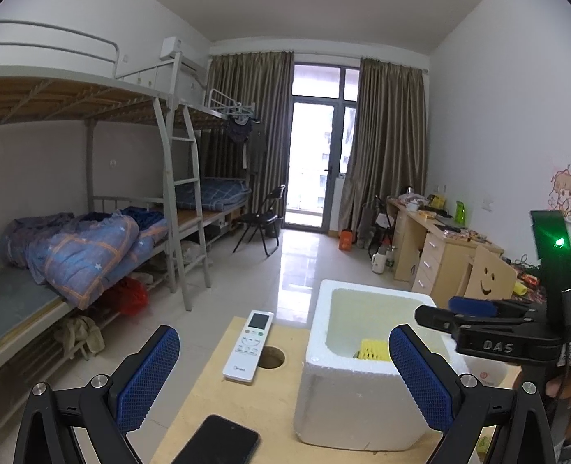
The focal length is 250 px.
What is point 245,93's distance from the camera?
3347 millimetres

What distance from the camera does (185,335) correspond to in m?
1.401

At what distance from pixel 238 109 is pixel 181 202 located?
1.283 metres

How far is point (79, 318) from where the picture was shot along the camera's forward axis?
105.0 cm

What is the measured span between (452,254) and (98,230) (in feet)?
7.077

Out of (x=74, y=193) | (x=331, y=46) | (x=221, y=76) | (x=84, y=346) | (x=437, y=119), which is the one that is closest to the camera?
(x=84, y=346)

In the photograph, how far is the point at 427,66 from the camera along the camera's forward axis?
279.6cm

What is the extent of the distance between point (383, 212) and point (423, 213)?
2.754 ft

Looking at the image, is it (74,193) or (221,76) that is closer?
(74,193)

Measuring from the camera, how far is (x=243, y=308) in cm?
179.0

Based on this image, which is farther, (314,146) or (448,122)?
(314,146)

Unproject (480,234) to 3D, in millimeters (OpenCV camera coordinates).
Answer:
(1635, -18, 1663)

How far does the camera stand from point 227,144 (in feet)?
11.783

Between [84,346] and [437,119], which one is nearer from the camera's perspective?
[84,346]

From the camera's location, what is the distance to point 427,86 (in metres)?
2.900

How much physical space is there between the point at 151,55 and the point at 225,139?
1.749 m

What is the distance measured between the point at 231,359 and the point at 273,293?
1.695 meters

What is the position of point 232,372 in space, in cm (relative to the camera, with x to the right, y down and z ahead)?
(-8.2, 21.5, 34.2)

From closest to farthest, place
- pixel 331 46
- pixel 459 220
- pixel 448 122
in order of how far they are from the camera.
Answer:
pixel 459 220 → pixel 448 122 → pixel 331 46

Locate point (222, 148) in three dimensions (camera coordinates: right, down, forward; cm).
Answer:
(-95.1, -128.4, 362.3)

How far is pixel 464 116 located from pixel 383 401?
2.932 m

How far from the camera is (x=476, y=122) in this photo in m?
1.767

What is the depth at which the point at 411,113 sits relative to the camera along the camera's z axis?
3031 mm
